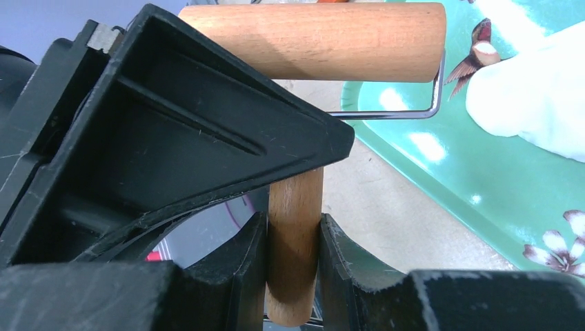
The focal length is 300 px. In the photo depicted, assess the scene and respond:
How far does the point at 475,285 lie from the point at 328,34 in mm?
87

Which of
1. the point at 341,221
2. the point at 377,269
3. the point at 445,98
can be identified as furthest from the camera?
the point at 341,221

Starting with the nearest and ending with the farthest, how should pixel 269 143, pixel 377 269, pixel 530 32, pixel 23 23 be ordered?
pixel 377 269 → pixel 269 143 → pixel 530 32 → pixel 23 23

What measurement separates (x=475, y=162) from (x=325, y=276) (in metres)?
0.20

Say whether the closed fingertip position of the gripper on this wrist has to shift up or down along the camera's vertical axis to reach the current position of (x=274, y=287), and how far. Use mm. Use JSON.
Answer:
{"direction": "down", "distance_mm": 21}

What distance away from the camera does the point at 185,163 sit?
0.10 m

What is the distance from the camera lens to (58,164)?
77mm

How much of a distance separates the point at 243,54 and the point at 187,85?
0.02 meters

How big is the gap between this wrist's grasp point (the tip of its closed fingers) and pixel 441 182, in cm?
17.8

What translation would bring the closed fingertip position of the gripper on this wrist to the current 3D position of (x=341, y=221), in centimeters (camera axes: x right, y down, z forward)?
(5.4, 3.6, 21.0)

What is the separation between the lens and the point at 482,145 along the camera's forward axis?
24.1cm

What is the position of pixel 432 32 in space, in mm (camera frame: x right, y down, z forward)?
(43, -44, 95)

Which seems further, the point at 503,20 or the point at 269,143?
the point at 503,20

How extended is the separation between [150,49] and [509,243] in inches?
10.71

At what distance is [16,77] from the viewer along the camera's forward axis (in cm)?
10.1

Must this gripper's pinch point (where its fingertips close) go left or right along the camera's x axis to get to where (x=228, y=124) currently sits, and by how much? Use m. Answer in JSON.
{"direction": "left", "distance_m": 0.021}

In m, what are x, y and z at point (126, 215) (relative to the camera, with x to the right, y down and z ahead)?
(-0.050, 0.013, 0.087)

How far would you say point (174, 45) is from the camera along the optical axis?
0.306 ft

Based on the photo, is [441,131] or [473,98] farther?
[441,131]

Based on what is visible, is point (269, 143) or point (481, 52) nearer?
point (269, 143)

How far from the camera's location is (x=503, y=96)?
0.23 m

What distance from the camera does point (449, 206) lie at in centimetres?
25.9

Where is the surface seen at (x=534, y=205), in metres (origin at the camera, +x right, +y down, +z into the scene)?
(0.175, 0.026, 0.220)

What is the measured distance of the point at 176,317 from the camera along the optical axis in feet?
0.13

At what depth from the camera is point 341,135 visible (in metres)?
0.11

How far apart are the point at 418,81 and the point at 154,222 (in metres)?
0.10
